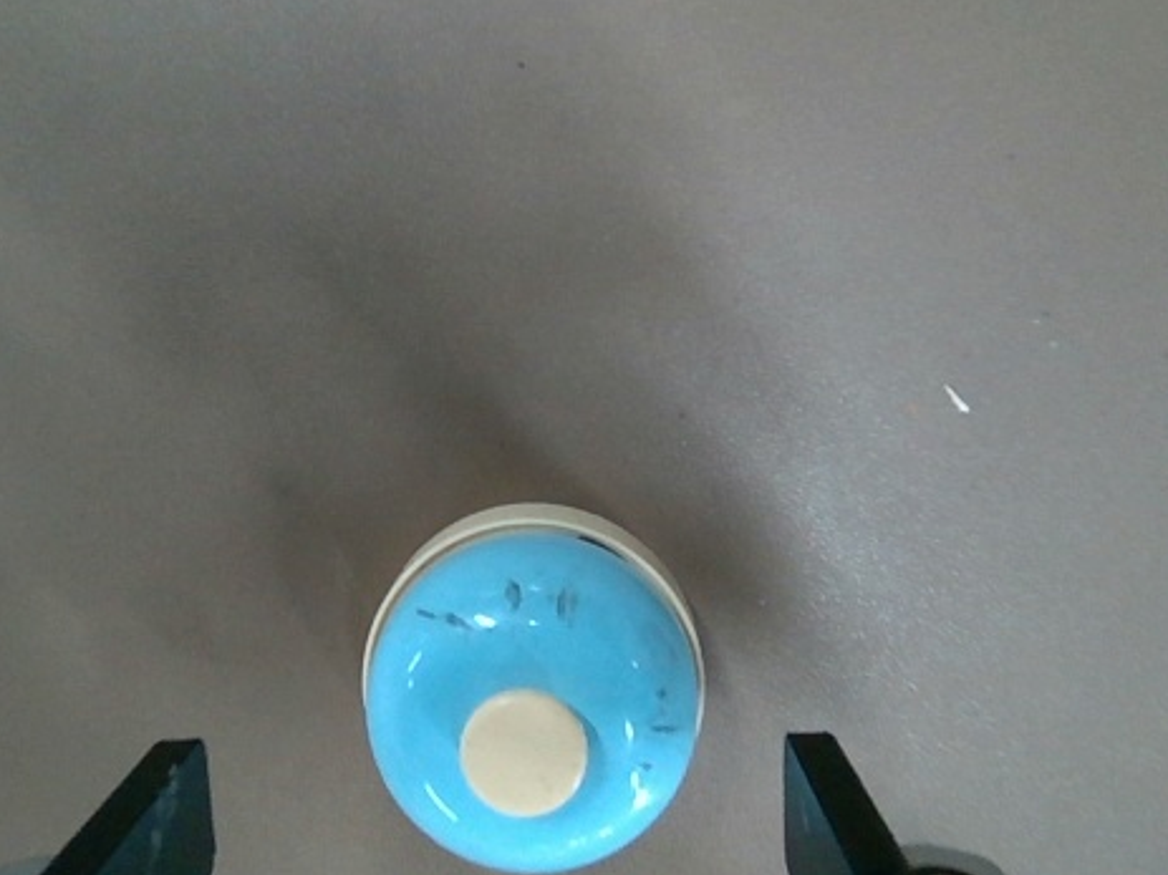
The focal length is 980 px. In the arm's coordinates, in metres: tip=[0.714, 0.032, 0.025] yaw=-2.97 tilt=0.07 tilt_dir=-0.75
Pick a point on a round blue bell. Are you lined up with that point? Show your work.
Round blue bell: at (536, 689)
Going straight down, the gripper lands at: (496, 752)
Offset right in the picture ≈ 0.008 m
Offset up in the picture ≈ 0.015 m
Picture right, in the arm's axes = (cos(yaw), sin(yaw)) = (cos(-2.97), sin(-2.97)) = (-0.985, -0.171)
Picture up, in the arm's axes = (-sin(yaw), cos(yaw)) = (0.171, -0.985)
Move = offset right × picture right + offset up × picture up = 0.008 × (-0.985, -0.171) + 0.015 × (0.171, -0.985) = (-0.005, -0.016) m
New position = tip + move = (0.714, 0.032) + (-0.005, -0.016) = (0.709, 0.016) m
Distance to move = √((-0.005)² + (-0.016)²) = 0.017 m
Lined up (within 0.02 m)? 0.017 < 0.02, so yes
